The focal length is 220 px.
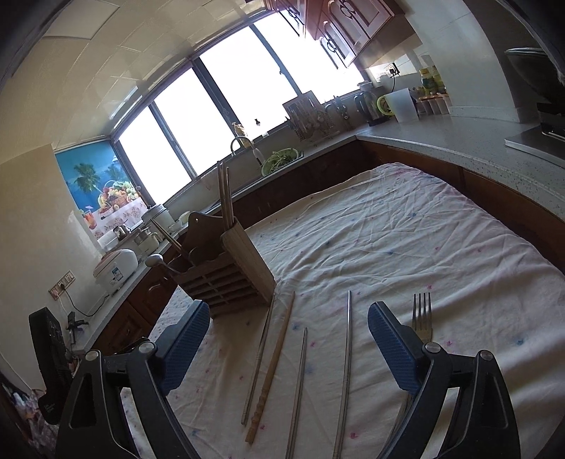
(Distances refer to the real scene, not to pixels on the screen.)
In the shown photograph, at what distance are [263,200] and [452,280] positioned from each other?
1256mm

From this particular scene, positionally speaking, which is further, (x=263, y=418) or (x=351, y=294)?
(x=351, y=294)

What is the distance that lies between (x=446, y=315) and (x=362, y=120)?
1.63 meters

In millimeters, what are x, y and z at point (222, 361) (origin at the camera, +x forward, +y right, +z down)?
(281, -96, 177)

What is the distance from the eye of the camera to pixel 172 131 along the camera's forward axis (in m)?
1.83

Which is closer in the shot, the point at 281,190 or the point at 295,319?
the point at 295,319

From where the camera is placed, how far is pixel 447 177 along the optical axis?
40.8cm

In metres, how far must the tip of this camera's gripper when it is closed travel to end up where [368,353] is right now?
0.13

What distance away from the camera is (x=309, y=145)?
5.088ft

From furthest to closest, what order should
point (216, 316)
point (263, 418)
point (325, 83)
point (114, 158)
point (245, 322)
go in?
1. point (114, 158)
2. point (325, 83)
3. point (216, 316)
4. point (245, 322)
5. point (263, 418)

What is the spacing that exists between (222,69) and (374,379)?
2.34 metres

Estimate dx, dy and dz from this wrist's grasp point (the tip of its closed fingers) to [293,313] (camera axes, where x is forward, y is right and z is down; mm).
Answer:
(172, 8, 65)

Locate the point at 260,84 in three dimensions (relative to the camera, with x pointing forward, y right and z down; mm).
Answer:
(1590, -246, -1436)

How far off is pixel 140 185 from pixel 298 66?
210.3 cm

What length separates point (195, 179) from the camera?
202.9cm

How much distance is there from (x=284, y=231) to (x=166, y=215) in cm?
163.1

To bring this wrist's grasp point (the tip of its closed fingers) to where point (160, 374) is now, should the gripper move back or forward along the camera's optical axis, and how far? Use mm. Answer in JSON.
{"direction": "back", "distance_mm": 68}

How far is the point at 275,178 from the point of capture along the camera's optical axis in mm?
1294

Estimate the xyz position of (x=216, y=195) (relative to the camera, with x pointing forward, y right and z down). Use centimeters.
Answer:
(191.3, -64.9, -43.1)

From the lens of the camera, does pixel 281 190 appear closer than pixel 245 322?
No

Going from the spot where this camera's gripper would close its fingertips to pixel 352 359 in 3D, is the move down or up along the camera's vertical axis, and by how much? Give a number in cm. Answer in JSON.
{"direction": "down", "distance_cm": 8.5}

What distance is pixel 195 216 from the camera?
35.5cm

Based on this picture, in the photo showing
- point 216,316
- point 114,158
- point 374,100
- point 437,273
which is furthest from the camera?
point 114,158

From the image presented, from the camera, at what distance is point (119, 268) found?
3.560 feet

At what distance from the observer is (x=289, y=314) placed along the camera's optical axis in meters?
0.30

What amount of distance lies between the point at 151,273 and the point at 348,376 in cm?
132.6

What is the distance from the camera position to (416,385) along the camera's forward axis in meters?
0.06
